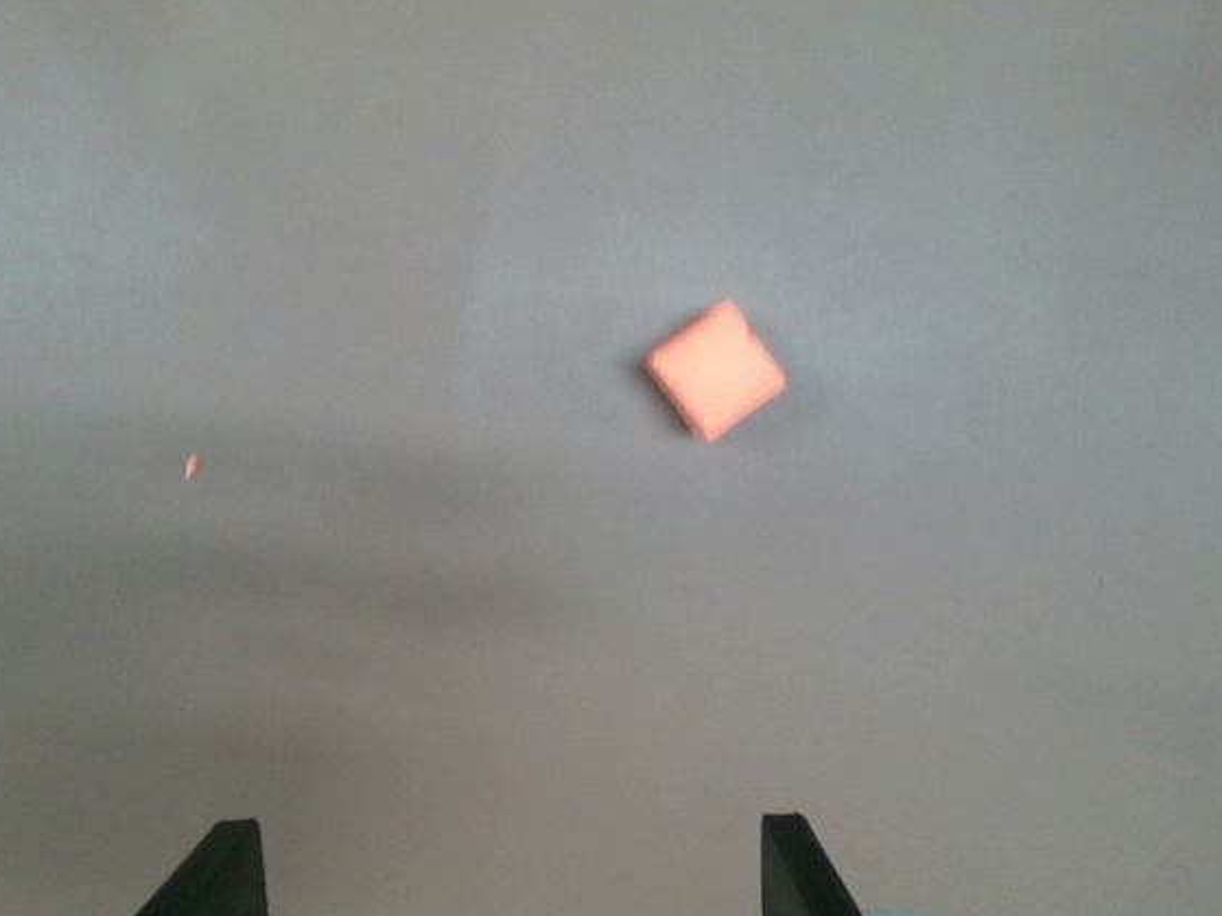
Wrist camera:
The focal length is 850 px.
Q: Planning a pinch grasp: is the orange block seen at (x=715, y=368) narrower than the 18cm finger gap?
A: yes
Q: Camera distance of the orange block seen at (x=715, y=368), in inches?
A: 21.1in
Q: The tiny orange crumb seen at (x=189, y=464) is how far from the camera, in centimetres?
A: 60.5cm
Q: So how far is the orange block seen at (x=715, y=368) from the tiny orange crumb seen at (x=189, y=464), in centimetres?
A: 37.7cm
